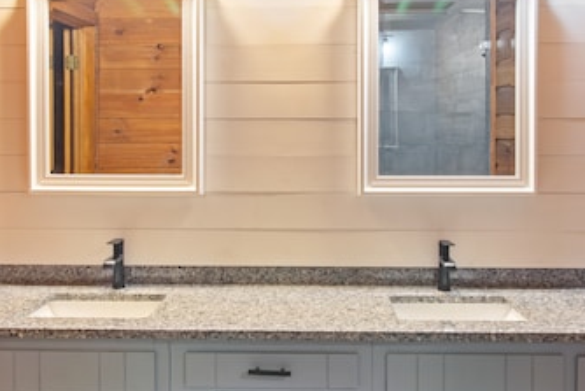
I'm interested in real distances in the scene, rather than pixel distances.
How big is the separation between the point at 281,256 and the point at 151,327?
657 millimetres

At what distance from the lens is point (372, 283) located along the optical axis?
8.49 ft

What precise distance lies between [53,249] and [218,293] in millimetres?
626

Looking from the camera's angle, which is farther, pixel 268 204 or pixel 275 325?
pixel 268 204

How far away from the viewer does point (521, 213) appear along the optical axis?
2568 mm

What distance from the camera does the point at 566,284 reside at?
257cm

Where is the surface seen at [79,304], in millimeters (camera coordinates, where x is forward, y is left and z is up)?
(2500, 719, -367)

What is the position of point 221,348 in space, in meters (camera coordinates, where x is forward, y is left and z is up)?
(2.08, 0.20, -0.43)

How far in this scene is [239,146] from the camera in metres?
2.59

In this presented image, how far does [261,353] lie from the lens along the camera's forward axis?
6.83ft

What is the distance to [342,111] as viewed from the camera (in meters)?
2.57

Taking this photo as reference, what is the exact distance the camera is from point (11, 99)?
2597mm

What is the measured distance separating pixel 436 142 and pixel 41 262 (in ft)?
4.76

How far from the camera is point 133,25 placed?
2558 mm

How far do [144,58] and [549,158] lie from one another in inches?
56.3

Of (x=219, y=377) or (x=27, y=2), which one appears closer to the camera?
(x=219, y=377)

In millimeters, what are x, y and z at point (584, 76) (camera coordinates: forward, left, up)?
(2537, -992, 405)

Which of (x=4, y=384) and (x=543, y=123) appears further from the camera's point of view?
(x=543, y=123)

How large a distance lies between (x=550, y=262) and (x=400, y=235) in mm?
529

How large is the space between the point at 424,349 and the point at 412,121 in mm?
839

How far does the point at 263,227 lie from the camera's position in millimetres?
2600
